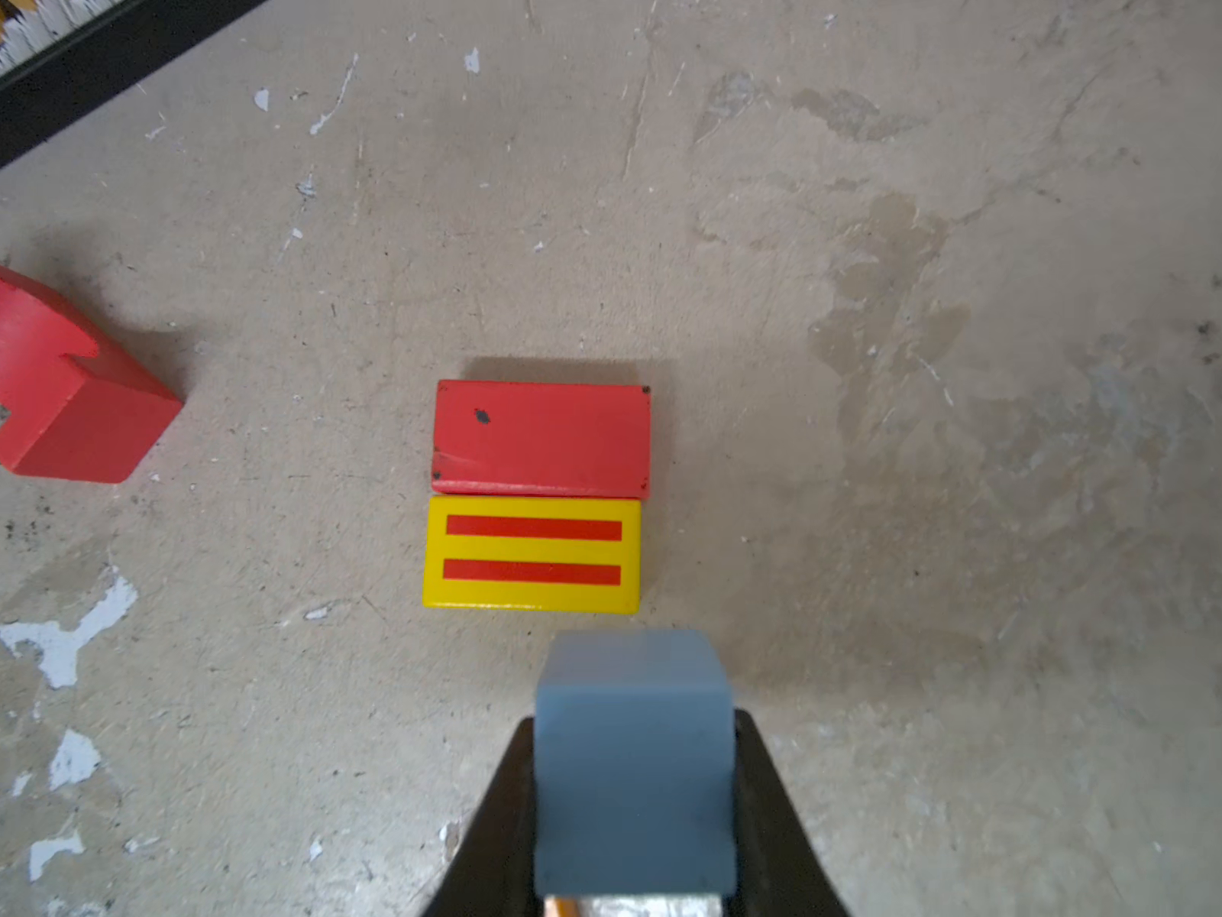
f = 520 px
1. To be at the red flat block at [542, 438], must the grey-blue wooden cube at [636, 780] go farther from the camera or closer to it?
farther
2. Is the red flat block at [542, 438] too wide for gripper fingers that max out at 0.051 meters? Answer yes or no.
no
3. In the photo, compared with the red flat block at [542, 438], is the grey-blue wooden cube at [636, 780] down or up?
down
